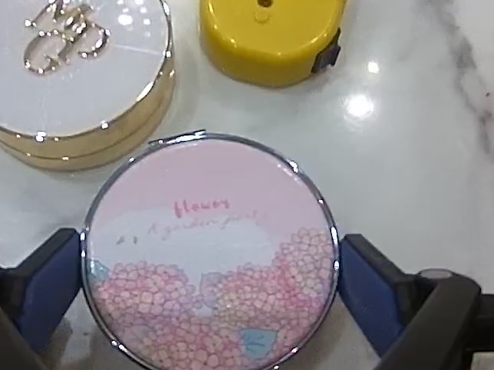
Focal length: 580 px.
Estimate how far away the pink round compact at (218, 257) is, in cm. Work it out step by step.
True span ≈ 6.0 cm
Edge pixels: (83, 257), (337, 257)
Apparent span = 337 - 83 = 254 px
Distance = focal length × true span / apparent span = 580 × 6.0 / 254 = 13.7 cm
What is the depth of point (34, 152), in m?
0.178
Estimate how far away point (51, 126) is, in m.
0.169
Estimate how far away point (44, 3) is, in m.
0.189
